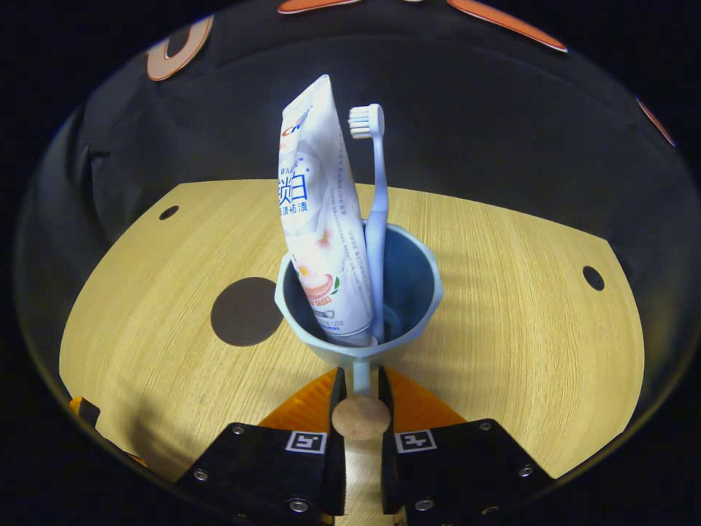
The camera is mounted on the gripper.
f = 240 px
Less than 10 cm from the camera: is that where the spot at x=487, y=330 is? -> no
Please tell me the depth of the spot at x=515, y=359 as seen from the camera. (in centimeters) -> approximately 16.5 cm
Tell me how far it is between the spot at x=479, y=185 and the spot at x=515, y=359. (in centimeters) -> approximately 33.0 cm
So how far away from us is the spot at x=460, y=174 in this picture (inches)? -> approximately 14.2 in
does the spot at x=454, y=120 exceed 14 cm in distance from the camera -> yes
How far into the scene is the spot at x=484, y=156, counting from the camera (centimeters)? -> approximately 32.4 cm
